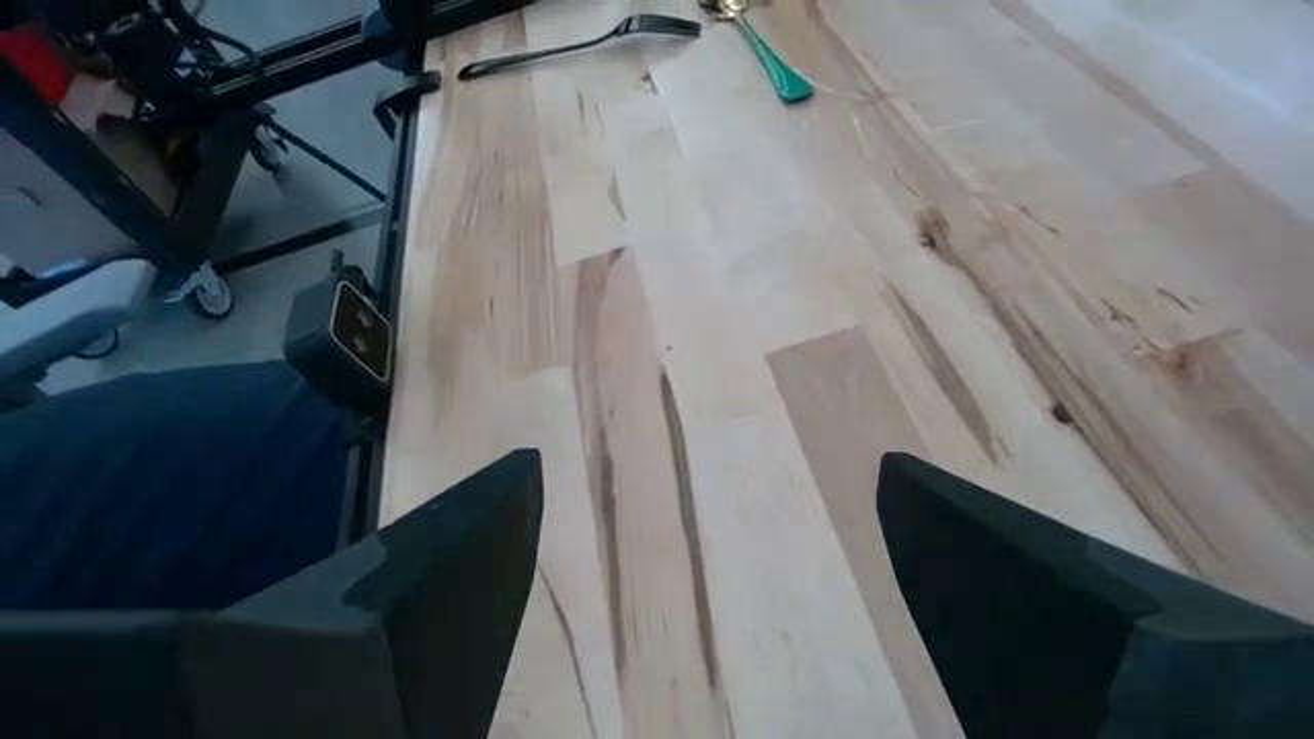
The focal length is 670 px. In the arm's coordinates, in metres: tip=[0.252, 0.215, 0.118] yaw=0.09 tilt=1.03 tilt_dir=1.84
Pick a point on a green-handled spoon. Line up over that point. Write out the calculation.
Green-handled spoon: at (791, 85)
Going straight down, the gripper lands at: (810, 671)
Gap right in the image ≈ 0.034 m (measured in the arm's xy plane; from this camera angle, the point appears left of the landing spot)
Gap up in the image ≈ 0.346 m
Image right, in the arm's axes = (cos(yaw), sin(yaw)) = (cos(0.09), sin(0.09)) = (0.996, 0.090)
Image up, in the arm's axes = (-sin(yaw), cos(yaw)) = (-0.090, 0.996)
Move = gap right × image right + gap up × image up = 0.034 × (0.996, 0.090) + 0.346 × (-0.090, 0.996) = (0.003, 0.348) m
New position = tip + move = (0.252, 0.215) + (0.003, 0.348) = (0.255, 0.563) m
Distance to move = √(0.003² + 0.348²) = 0.348 m
Lined up to begin with (within 0.02 m)? 0.348 ≥ 0.02, so no
